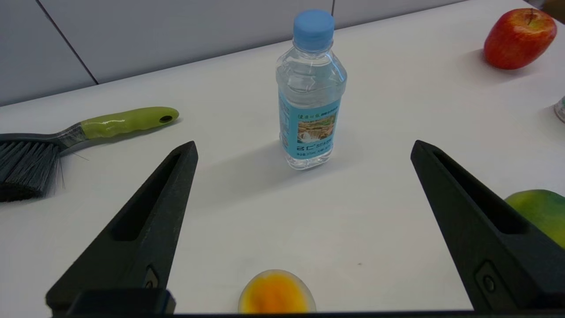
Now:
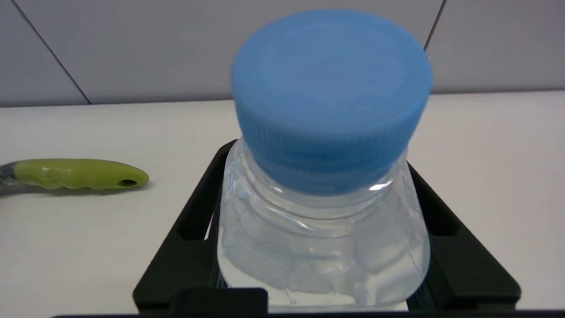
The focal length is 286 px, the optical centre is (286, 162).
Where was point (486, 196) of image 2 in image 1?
[390, 78]
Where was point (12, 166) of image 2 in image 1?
[79, 125]
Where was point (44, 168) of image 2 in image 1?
[104, 122]
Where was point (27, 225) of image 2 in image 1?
[104, 163]
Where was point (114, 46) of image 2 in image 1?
[119, 30]
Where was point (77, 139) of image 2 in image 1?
[105, 108]
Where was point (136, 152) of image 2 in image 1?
[157, 105]
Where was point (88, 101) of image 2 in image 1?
[96, 82]
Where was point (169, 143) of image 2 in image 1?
[179, 94]
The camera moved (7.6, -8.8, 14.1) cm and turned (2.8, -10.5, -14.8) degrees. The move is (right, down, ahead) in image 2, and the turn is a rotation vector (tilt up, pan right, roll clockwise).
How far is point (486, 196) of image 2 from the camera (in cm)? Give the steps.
In image 1: (390, 78)
Lens distortion: small
Corrected for the turn = (390, 78) rotated by (-2.8, 10.5, 14.8) degrees = (471, 124)
Parallax in y = 124 − 196 = -72 px
Pixels from centre = 124 − 162 = -38 px
Depth = (focal length × move down − pixels from centre × move ahead) ÷ parallax = (286 × (-8.8) − (-38) × 14.1) ÷ (-72) = (-2516.8 − (-535.8)) ÷ (-72) = -1981 ÷ (-72) = 27.5 cm
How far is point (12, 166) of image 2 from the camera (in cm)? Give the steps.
In image 1: (79, 125)
Lens distortion: small
Corrected for the turn = (79, 125) rotated by (-2.8, 10.5, 14.8) degrees = (163, 102)
Parallax in x = 163 − 12 = 151 px
Pixels from centre = 163 − 286 = -123 px
Depth = (focal length × move right − pixels from centre × move ahead) ÷ parallax = (286 × 7.6 − (-123) × 14.1) ÷ 151 = (2173.6 − (-1734.3)) ÷ 151 = 3907.9 ÷ 151 = 25.9 cm
